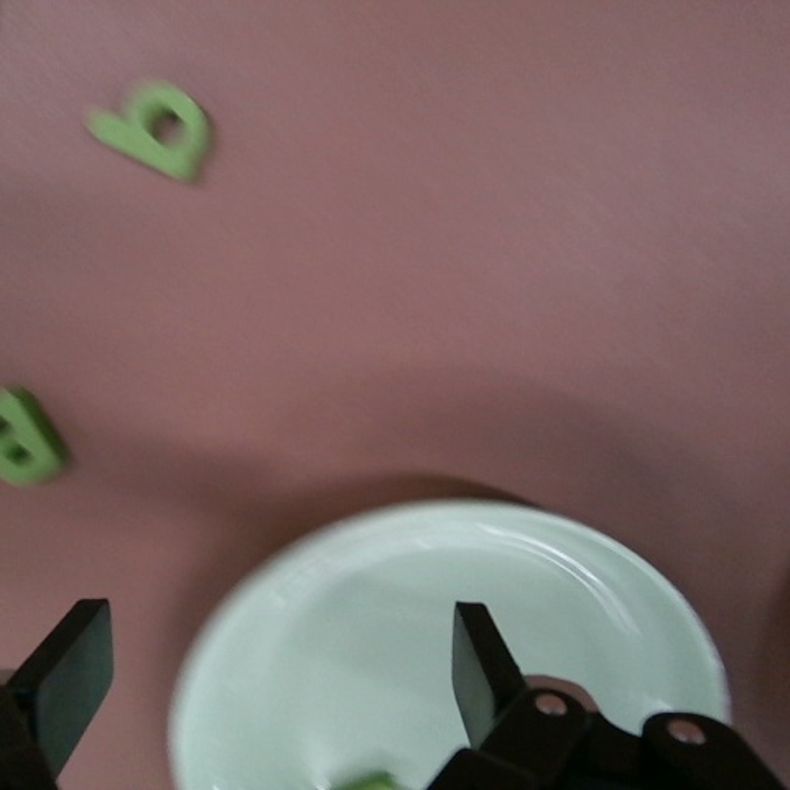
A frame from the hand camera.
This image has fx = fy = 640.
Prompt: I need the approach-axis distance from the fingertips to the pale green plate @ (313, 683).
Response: 79 mm from the fingertips.

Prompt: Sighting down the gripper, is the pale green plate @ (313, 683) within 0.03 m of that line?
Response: No.

